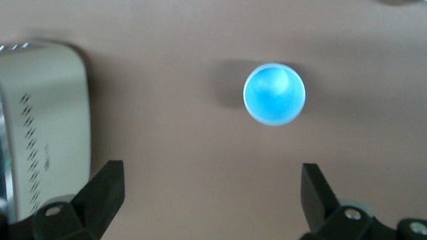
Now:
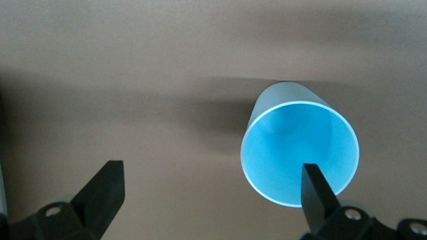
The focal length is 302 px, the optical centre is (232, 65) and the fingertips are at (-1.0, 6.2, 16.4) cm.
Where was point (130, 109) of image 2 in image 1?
[173, 79]
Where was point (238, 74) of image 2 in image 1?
[241, 58]
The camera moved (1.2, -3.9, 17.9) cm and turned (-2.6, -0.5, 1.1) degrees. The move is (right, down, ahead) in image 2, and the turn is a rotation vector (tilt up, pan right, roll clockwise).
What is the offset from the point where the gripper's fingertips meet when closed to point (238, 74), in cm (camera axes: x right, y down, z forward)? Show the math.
In image 1: (241, 58)
Lens distortion: small
Corrected for the turn = (241, 58) rotated by (2.6, 0.5, -1.1) degrees = (243, 44)
Disparity in y = 44 - 74 = -30 px
Pixels from centre = 44 - 65 = -21 px
Depth = (focal length * move down - pixels from centre * move ahead) / disparity = (302 * (-3.9) - (-21) * 17.9) / (-30) = (-1177.8 - (-375.9)) / (-30) = -801.9 / (-30) = 26.7 cm
Right of the camera = (x - centre x) * depth / focal length = (238 - 232) * 26.7 / 302 = 0.5 cm
Down from the camera = (y - centre y) * depth / focal length = (74 - 65) * 26.7 / 302 = 0.8 cm
From the fingertips = (right, down, depth) - fingertips = (0.5, 0.8, 26.7) - (-1.0, 6.2, 16.4) = (1.5, -5.4, 10.3) cm
Would the fingertips close on that exact spot? no
